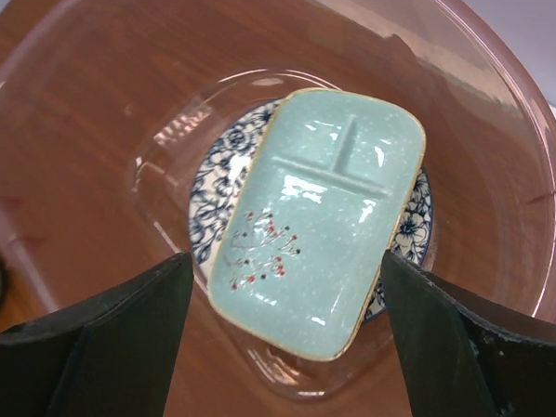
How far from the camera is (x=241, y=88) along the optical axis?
42.6 centimetres

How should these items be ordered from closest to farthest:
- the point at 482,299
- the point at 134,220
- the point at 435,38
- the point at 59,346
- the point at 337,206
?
the point at 59,346, the point at 482,299, the point at 435,38, the point at 337,206, the point at 134,220

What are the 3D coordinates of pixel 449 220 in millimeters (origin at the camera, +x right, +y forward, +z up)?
(163, 342, -11)

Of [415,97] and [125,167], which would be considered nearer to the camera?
[415,97]

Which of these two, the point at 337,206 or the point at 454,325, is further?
the point at 337,206

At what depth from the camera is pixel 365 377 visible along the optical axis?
1.092 ft

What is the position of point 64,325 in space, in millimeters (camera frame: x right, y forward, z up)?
(-44, 75, -24)

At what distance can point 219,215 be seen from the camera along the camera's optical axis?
35.3cm

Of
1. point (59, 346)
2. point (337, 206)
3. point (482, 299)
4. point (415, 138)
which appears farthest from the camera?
point (337, 206)

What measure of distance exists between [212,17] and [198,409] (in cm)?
45.3

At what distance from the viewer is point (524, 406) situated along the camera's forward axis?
0.199 feet

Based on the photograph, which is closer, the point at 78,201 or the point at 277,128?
the point at 277,128

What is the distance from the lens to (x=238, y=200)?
33.1cm

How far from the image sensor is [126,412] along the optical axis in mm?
91

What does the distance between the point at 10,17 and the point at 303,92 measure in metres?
0.51

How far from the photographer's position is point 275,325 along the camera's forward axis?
0.30 metres

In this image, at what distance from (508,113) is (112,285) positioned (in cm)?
41.2

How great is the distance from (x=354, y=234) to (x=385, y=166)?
0.06 m

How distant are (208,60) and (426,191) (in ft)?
1.00

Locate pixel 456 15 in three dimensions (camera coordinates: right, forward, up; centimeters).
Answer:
(10.7, 21.6, 11.6)

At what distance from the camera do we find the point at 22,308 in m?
0.44

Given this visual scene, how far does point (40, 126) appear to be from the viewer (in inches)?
19.51

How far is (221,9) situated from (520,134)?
38.9 cm
